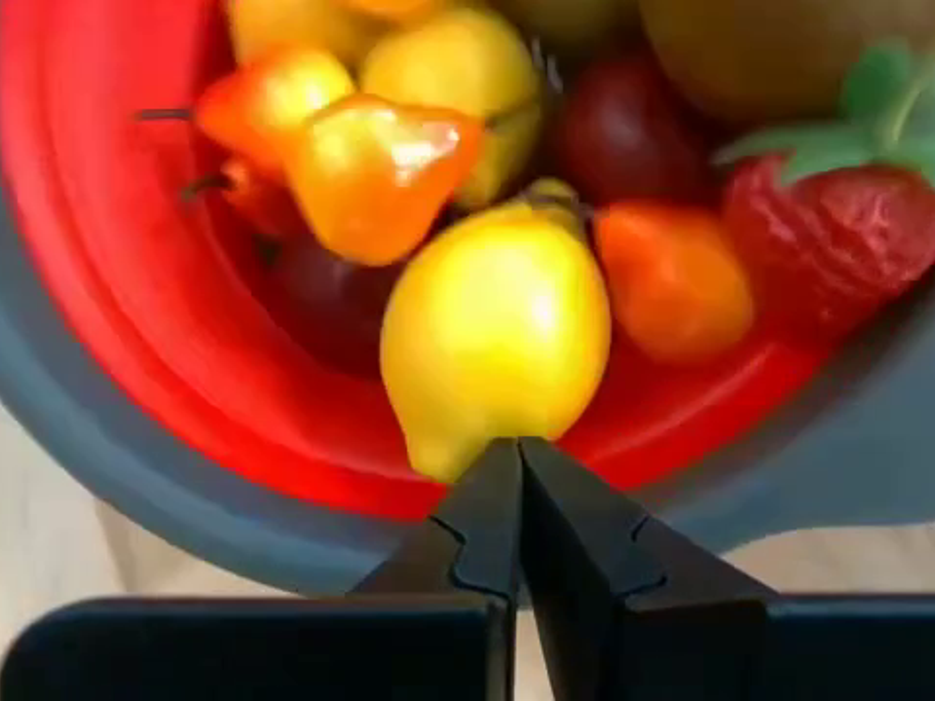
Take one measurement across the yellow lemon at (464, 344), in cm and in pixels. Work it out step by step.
Real size ≈ 4.6 cm
Opposite edges: (383, 378), (604, 286)
Size in the image = √((604 - 383)² + (378 - 286)²) = 239 px
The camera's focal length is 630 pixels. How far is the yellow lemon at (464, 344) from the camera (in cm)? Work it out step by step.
Distance from the camera = focal length · real size / size in the image = 630 · 4.6 / 239 = 12.1 cm
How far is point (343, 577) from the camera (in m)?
0.119
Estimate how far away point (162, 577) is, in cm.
19.4
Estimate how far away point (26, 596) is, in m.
0.204
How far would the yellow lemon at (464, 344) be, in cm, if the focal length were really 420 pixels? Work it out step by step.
Distance from the camera = focal length · real size / size in the image = 420 · 4.6 / 239 = 8.1 cm
